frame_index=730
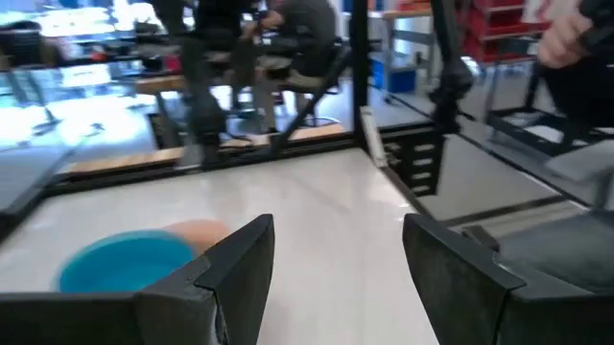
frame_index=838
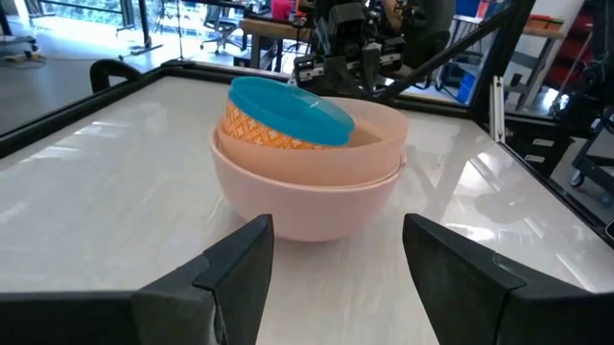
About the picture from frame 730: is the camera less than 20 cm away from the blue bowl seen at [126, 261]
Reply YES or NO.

NO

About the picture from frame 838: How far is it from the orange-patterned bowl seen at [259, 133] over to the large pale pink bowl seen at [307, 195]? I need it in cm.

about 6.1 cm

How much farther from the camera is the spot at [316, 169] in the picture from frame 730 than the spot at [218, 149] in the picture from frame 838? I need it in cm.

45.9 cm

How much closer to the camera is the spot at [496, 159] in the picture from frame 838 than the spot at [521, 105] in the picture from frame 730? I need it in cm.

255.1 cm

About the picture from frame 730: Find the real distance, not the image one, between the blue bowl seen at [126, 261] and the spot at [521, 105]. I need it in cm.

about 371.9 cm

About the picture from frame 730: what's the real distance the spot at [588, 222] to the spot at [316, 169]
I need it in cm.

about 62.2 cm

